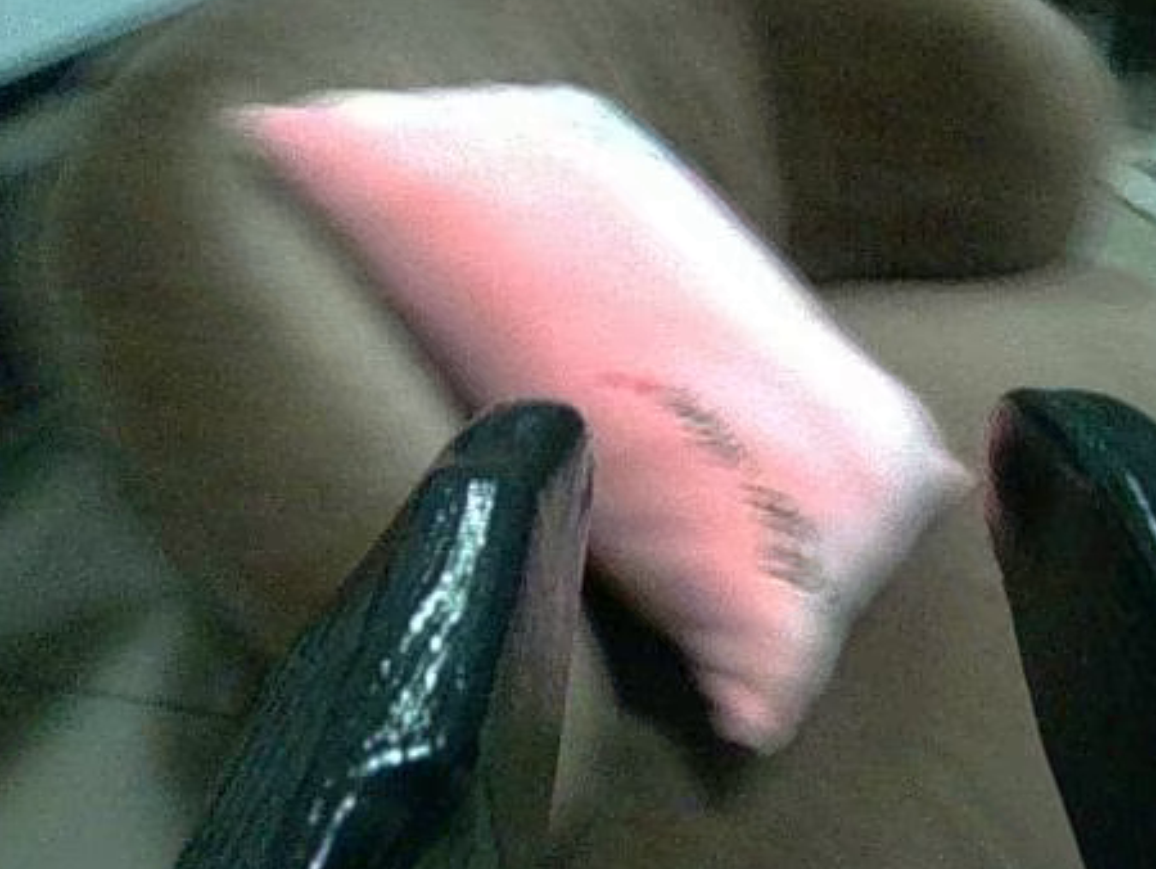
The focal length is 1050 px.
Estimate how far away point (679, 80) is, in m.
0.830
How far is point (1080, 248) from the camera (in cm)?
91.1
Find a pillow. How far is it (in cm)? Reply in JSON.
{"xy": [597, 345], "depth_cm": 50.2}
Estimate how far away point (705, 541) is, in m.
0.476
